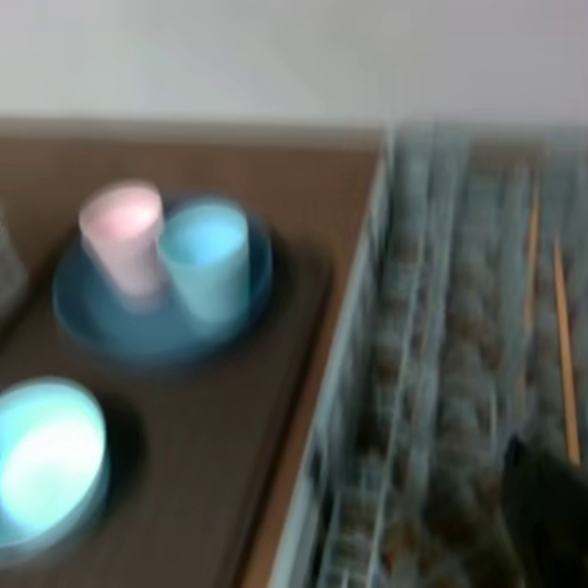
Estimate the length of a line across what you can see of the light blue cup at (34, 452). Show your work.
Real size: about 12.0 cm
Endpoints: (22, 383), (50, 544)
Size in the image = sqrt((50 - 22)^2 + (544 - 383)^2) = 163 px
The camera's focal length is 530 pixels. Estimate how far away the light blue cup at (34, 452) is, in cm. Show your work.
Distance = focal length * real size / size in the image = 530 * 12.0 / 163 = 39.0 cm
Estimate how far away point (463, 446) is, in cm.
35.5
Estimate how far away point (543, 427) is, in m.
0.350
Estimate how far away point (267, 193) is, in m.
0.606
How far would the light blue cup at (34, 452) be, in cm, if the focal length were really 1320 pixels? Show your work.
Distance = focal length * real size / size in the image = 1320 * 12.0 / 163 = 97.2 cm
